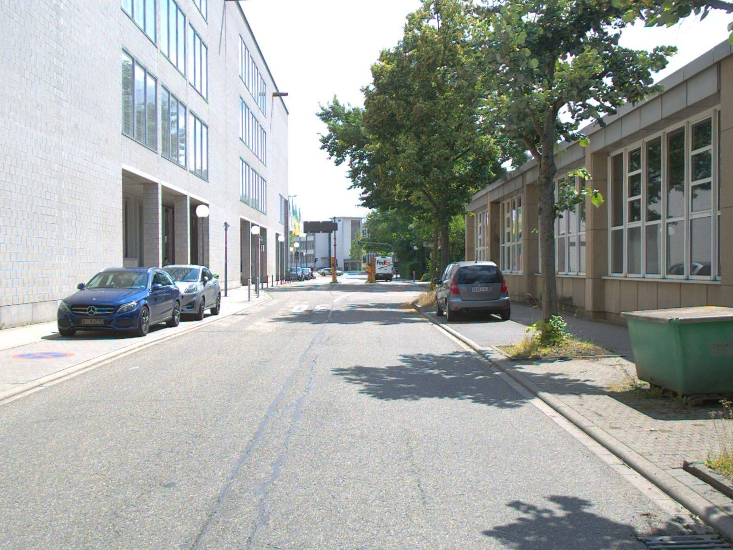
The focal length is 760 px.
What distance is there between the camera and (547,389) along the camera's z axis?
932 cm

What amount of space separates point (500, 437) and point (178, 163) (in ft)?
101

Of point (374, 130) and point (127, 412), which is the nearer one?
point (127, 412)

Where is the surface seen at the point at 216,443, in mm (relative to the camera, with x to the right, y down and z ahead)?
(-1297, 1397, 6560)

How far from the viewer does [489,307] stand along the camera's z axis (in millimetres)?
20625

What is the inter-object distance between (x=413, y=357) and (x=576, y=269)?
11640mm

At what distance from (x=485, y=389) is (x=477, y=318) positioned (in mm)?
12072

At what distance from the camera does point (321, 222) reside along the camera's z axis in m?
71.0

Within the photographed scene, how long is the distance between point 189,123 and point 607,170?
933 inches

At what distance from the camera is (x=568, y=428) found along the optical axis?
23.8 feet

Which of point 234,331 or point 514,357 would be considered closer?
point 514,357

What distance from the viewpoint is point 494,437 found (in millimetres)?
6841

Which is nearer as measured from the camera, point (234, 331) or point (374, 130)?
point (234, 331)

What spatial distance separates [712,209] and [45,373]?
472 inches

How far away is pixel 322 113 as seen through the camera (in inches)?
2248

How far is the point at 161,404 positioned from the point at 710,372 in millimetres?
6075

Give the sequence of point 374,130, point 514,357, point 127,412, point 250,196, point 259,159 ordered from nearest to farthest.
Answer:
point 127,412 < point 514,357 < point 374,130 < point 250,196 < point 259,159

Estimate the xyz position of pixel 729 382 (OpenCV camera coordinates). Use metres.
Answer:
(3.86, 1.09, 8.04)

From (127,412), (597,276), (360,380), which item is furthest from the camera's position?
(597,276)

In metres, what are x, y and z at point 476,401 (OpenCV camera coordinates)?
(1.27, 1.38, 8.67)

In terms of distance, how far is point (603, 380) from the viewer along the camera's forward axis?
32.4 feet

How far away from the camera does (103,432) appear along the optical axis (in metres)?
7.14

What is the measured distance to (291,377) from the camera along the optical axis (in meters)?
10.4
